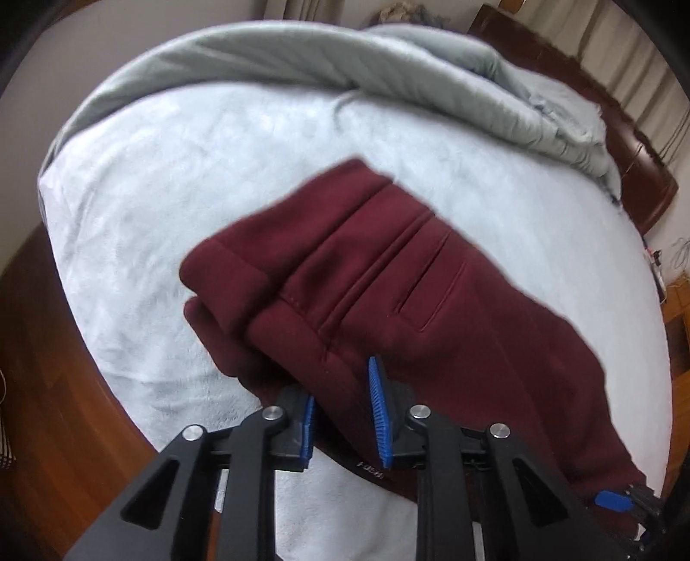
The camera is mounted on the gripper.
Camera-to-point column 256, row 162 range?
21.5 cm

Measured from the camera, is point column 232, row 108 farther than point column 304, row 313? Return a boolean.
true

Point column 375, row 287 — depth?
14.7 cm

From where this photo was taken, how far away is point column 412, row 238?
17.2 cm

how far apart point column 414, row 306 and point column 256, row 162
18.7 cm

Give me the range from the camera to point column 414, row 306.
14.9 cm

Compute the depth of point column 424, row 388 in camera coordinates.
14.1 cm

